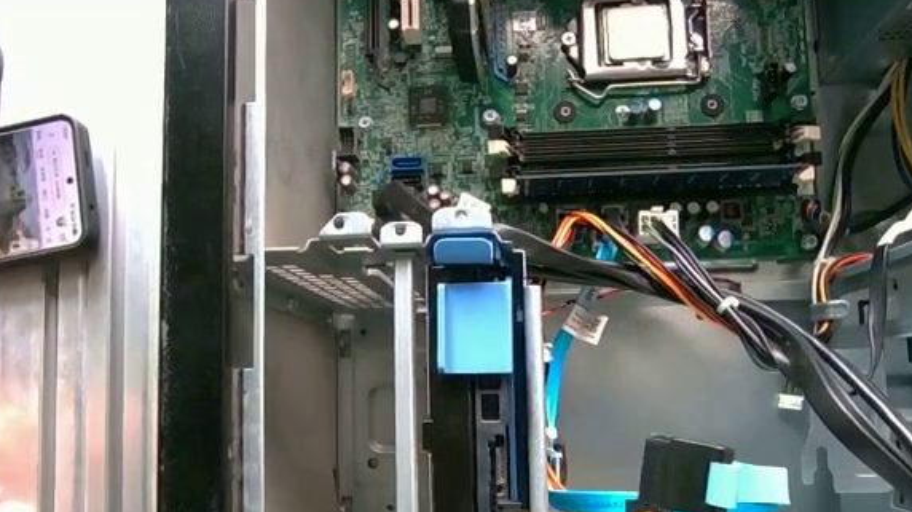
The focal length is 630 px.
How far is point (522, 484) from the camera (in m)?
0.190
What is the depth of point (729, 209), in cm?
31.3
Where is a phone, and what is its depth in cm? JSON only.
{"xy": [27, 173], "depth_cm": 35.3}
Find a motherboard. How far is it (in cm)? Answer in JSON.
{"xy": [633, 85], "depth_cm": 32.5}
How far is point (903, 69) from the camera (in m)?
0.304
